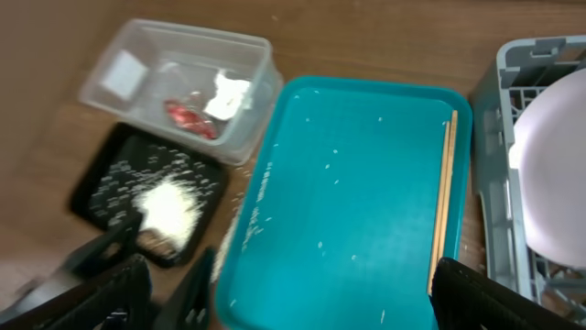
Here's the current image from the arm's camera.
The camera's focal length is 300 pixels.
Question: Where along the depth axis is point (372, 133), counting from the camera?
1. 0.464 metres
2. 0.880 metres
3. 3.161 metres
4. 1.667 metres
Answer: 1

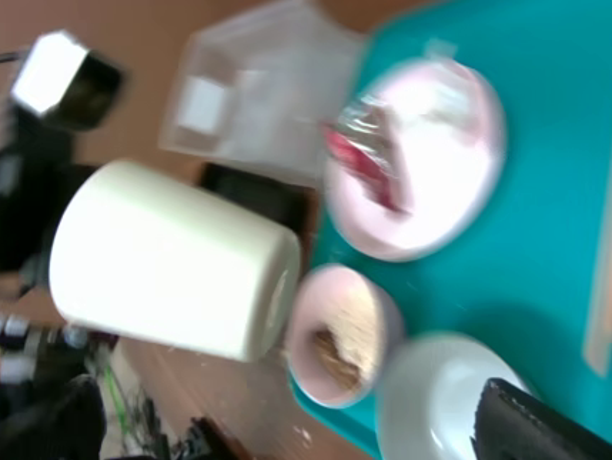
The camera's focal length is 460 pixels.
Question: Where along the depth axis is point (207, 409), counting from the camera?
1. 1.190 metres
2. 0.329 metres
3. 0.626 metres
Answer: 3

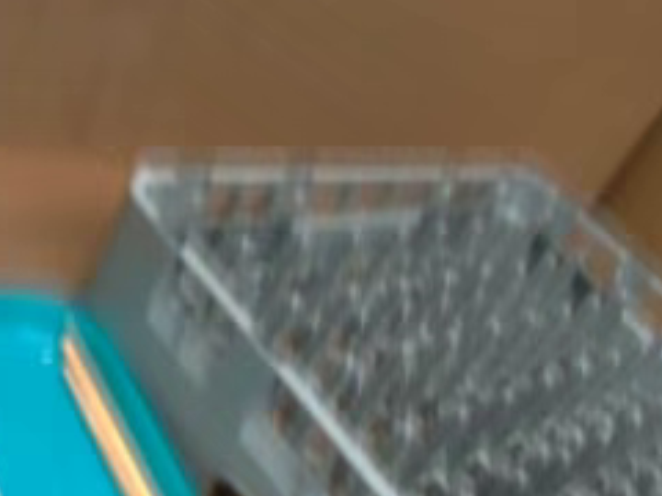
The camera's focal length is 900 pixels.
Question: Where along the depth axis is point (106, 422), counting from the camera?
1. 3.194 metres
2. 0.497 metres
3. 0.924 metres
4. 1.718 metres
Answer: 2

